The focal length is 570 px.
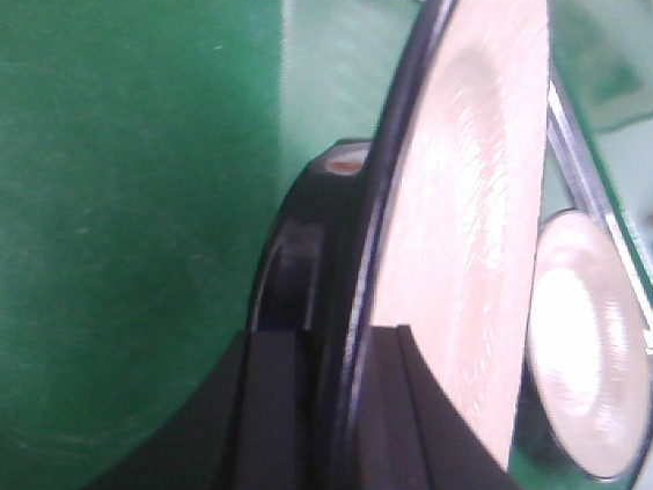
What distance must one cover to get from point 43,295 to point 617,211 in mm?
673

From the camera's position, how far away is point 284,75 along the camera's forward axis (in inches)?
14.83

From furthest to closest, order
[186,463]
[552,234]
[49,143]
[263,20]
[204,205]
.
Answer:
1. [552,234]
2. [263,20]
3. [204,205]
4. [49,143]
5. [186,463]

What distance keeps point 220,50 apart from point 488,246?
204 millimetres

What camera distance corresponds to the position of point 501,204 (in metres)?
0.226

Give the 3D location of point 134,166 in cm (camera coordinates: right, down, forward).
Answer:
(-9.3, -3.8, 27.7)

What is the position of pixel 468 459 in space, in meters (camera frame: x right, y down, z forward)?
(0.019, 0.028, 0.077)

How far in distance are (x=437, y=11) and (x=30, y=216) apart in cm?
20.0

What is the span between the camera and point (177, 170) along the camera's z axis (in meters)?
0.293

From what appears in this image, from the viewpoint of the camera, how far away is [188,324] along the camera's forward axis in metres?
0.280

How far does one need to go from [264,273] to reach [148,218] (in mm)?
171

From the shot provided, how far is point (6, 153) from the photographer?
239 millimetres

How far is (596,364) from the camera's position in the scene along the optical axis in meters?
0.547

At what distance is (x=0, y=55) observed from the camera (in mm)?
261

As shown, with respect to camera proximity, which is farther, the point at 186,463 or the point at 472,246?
the point at 472,246

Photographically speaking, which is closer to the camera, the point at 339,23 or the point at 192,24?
the point at 192,24

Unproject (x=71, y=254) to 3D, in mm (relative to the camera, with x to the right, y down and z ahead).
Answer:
(-111, 4, 248)

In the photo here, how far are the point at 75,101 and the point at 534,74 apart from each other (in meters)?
0.201

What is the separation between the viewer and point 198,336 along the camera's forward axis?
0.283m

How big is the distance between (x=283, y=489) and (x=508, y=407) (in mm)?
200

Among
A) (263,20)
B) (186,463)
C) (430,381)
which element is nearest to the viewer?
(186,463)

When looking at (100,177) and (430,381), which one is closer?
(430,381)

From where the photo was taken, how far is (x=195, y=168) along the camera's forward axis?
30.0cm
